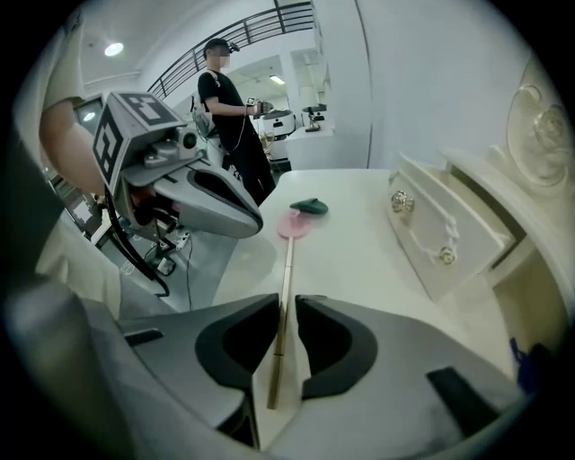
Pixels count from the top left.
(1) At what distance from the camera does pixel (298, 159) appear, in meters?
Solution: 0.968 m
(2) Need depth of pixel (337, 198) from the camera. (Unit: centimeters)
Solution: 21.9 cm
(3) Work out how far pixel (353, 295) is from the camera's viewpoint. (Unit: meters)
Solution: 0.106 m
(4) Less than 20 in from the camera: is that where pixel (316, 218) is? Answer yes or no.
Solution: yes
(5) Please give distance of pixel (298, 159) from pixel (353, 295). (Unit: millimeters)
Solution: 1041 mm
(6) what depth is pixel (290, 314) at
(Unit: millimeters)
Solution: 112 mm
